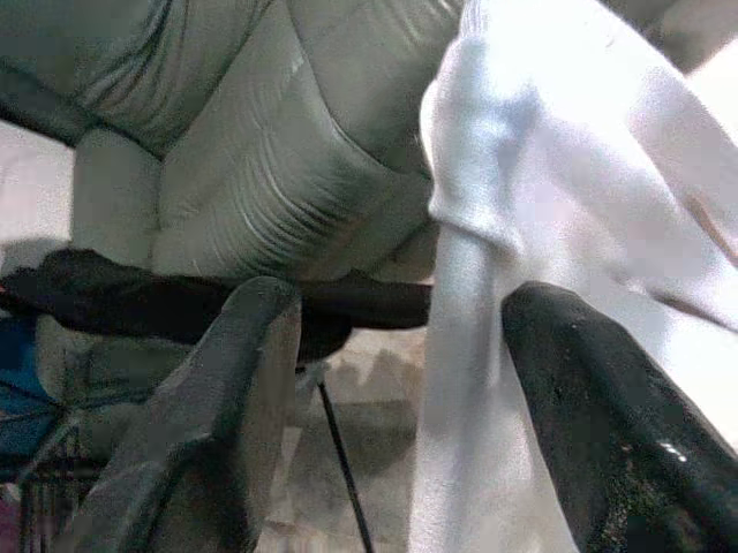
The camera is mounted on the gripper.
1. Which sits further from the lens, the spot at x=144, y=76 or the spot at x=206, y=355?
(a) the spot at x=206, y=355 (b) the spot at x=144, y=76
b
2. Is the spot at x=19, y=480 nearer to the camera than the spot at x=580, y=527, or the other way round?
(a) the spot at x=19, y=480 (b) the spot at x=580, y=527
b
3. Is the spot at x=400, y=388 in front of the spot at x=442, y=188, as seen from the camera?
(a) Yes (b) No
b
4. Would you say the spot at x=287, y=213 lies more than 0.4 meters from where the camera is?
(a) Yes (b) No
a
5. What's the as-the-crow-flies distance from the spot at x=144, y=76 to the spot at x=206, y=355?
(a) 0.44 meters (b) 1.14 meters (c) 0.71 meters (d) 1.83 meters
b
